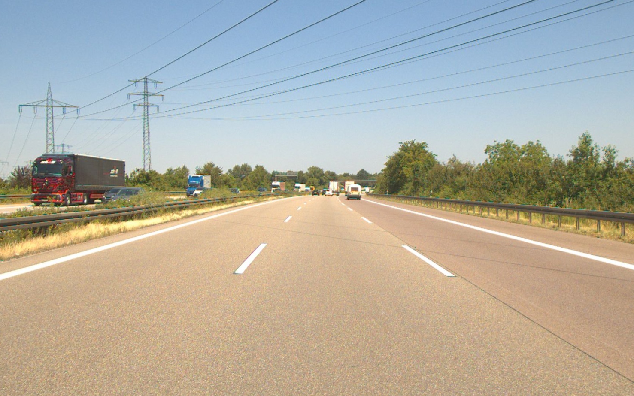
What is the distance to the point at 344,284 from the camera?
11.1 m

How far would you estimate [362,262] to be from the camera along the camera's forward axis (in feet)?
46.9

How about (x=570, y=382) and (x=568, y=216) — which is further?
(x=568, y=216)

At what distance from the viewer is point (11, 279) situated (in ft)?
38.1

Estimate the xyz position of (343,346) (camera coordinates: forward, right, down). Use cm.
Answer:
(675, 26, 137)

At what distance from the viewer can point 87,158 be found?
58.0 metres

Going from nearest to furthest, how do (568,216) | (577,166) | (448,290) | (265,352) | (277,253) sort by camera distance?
(265,352) < (448,290) < (277,253) < (568,216) < (577,166)

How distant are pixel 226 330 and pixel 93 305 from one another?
7.98ft

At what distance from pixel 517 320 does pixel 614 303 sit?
2.02 m

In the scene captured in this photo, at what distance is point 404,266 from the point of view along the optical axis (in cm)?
1374

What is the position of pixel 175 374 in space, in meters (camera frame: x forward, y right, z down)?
(5.74, -1.16, 1.38)

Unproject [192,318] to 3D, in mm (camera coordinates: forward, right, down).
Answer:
(8140, -1454, 1338)

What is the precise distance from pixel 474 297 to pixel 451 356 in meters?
3.57

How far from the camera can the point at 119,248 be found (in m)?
17.5

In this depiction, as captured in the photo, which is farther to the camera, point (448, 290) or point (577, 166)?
point (577, 166)

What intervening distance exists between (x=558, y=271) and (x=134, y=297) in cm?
768

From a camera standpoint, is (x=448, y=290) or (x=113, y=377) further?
(x=448, y=290)

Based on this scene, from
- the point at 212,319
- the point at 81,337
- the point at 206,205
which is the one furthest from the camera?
the point at 206,205

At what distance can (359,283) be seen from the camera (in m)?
11.1

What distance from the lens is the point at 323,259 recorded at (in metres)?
14.9

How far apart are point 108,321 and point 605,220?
79.4 feet

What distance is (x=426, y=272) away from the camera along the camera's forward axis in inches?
498

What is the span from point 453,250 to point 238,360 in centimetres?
1136
